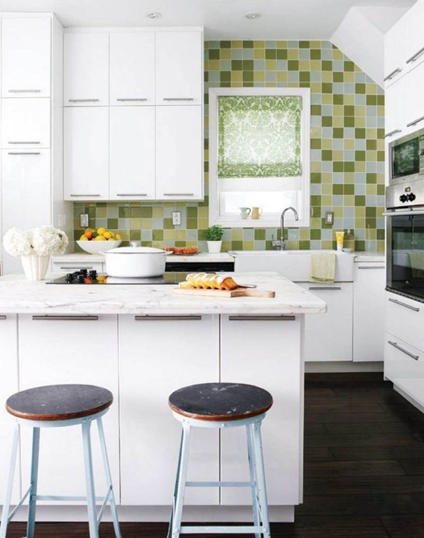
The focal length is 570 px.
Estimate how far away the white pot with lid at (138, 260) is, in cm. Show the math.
Endpoints: (104, 261), (166, 261)
Actual size ~ 28.6 cm
Size in the image = 166 - 104 = 62 px
Depth = focal length * actual size / size in the image = 570 * 28.6 / 62 = 262.9 cm
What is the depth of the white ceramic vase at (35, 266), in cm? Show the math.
Endpoints: (20, 259), (49, 259)
Actual size ~ 13.4 cm
Size in the image = 49 - 20 = 29 px
Depth = focal length * actual size / size in the image = 570 * 13.4 / 29 = 263.4 cm
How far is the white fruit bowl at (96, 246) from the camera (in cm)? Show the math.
Endpoints: (76, 243), (121, 242)
Actual size ~ 36.1 cm
Size in the image = sqrt((121 - 76)**2 + (243 - 242)**2) = 45 px
Depth = focal length * actual size / size in the image = 570 * 36.1 / 45 = 457.3 cm
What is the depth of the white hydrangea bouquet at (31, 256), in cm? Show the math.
Endpoints: (2, 244), (68, 244)
Actual size ~ 29.0 cm
Size in the image = 68 - 2 = 66 px
Depth = focal length * actual size / size in the image = 570 * 29.0 / 66 = 250.5 cm
